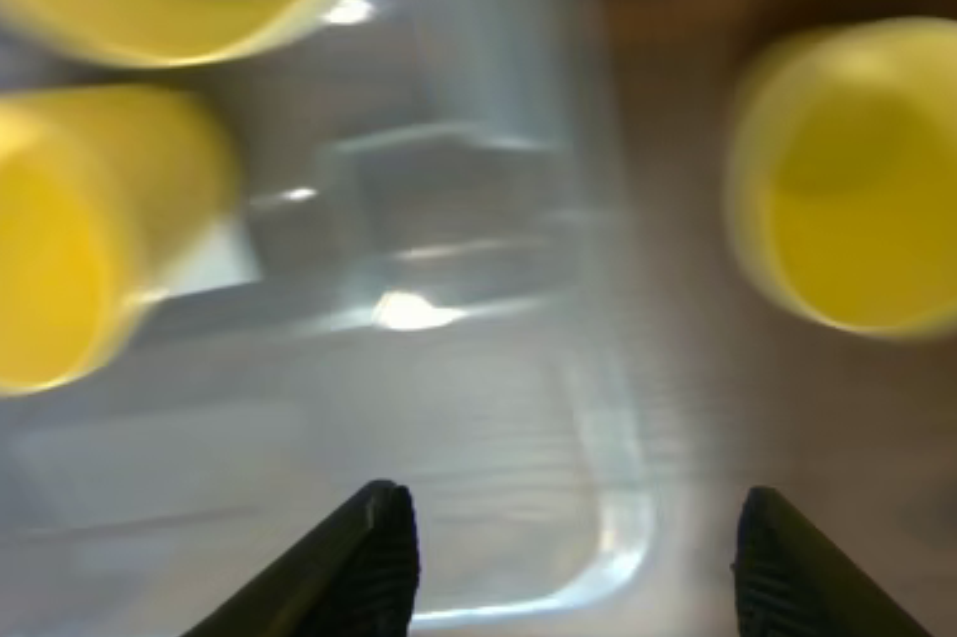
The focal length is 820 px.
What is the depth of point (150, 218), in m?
0.227
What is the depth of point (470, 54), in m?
0.266
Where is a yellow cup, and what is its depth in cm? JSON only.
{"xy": [907, 203], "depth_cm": 23.0}
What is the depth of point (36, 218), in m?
0.216
